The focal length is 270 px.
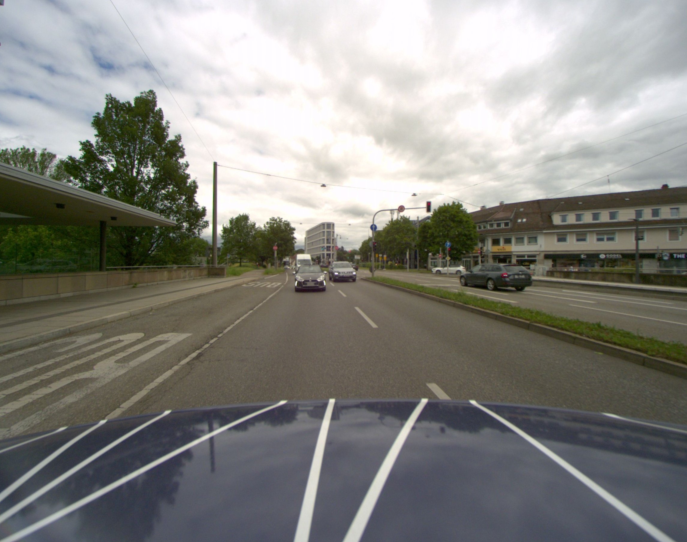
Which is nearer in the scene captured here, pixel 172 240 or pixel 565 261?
pixel 172 240

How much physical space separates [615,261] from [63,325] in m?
61.5

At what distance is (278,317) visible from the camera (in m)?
8.49

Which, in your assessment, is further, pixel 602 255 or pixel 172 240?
pixel 602 255

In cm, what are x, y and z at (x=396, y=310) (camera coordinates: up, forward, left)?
(-136, 974, -181)

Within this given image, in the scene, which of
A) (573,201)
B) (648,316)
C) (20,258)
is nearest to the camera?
(648,316)

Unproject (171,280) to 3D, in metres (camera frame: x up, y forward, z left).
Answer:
(-0.62, 17.32, 11.23)

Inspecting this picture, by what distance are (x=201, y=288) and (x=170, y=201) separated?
388 inches

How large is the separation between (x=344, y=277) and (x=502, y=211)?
4027 cm

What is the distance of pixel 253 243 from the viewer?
206ft

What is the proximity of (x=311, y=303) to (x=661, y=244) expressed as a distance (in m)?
49.8

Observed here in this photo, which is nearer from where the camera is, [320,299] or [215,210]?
[320,299]

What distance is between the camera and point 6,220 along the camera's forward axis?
10.8 meters

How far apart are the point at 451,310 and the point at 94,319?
33.3ft

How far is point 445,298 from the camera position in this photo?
35.4ft

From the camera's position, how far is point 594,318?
28.0 feet

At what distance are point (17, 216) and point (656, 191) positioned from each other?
215 ft

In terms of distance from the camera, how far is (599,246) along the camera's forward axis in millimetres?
39777

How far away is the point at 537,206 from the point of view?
46.3 m

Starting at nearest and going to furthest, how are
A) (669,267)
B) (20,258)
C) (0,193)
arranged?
(0,193) → (20,258) → (669,267)

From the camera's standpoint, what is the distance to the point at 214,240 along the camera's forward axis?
25219 mm

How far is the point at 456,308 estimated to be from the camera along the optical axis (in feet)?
29.0

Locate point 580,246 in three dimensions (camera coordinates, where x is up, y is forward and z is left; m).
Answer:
(3.64, 40.72, -33.86)
